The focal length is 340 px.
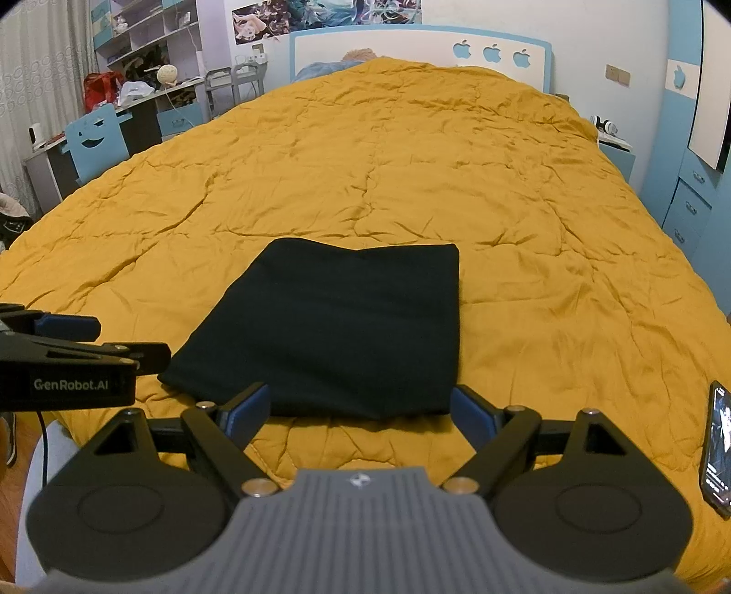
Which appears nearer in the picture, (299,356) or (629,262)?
(299,356)

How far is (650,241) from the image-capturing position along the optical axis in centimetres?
46.3

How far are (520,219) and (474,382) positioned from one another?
1.160 ft

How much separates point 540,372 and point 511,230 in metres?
0.28

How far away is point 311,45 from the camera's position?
1667 mm

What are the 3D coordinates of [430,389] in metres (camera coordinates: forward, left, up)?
(0.243, -0.050, -0.060)

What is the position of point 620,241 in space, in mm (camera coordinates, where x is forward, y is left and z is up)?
(460, -445, 114)

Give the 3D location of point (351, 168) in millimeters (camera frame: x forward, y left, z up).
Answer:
(699, 24, 300)

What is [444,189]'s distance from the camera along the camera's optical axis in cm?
59.4

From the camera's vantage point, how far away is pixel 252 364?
0.920 feet

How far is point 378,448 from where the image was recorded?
229mm

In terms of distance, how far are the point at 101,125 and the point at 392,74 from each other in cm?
165.3

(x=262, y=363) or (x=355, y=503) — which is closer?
(x=355, y=503)

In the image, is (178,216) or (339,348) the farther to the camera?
(178,216)

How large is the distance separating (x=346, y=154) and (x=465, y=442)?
735mm

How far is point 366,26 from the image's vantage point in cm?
152.4

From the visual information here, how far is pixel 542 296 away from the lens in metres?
0.35

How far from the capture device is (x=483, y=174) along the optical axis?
25.53 inches

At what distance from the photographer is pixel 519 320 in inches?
12.70

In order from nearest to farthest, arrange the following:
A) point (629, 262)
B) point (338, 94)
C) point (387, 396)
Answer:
point (387, 396) → point (629, 262) → point (338, 94)

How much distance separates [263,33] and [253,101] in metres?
1.09

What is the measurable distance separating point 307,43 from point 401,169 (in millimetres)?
1731

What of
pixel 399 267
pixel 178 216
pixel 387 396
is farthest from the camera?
pixel 178 216
